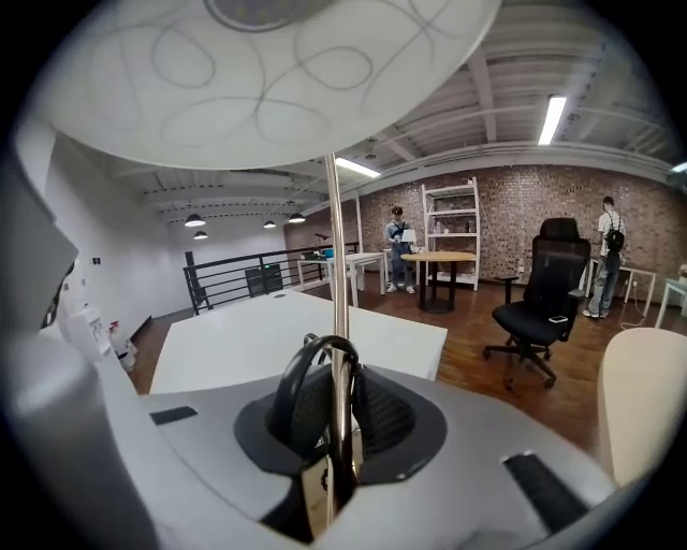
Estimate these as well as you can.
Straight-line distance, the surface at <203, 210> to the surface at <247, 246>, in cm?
201.4 centimeters or so.
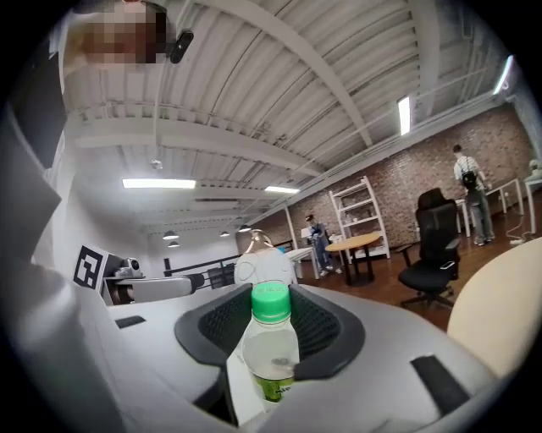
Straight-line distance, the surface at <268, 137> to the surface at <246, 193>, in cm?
205.1 centimeters or so.
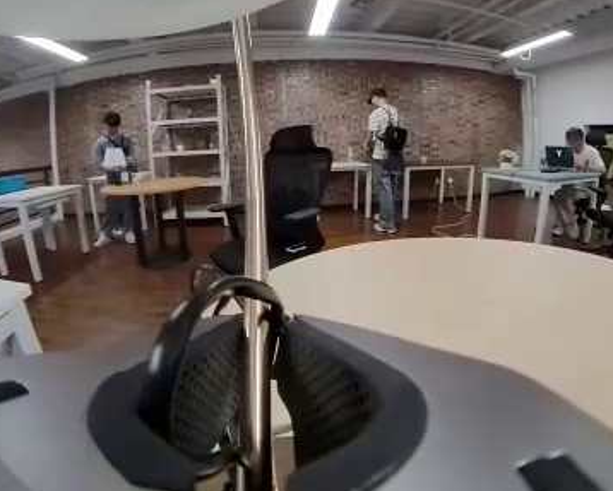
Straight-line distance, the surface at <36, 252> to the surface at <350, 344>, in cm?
370.8 centimeters or so.
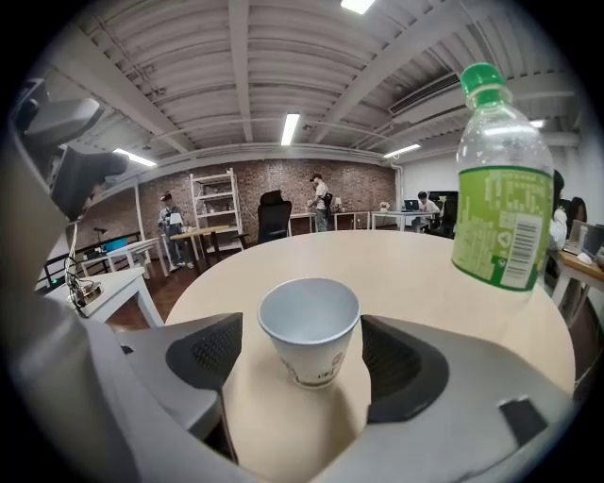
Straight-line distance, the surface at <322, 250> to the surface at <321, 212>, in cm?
264.9 centimeters or so.
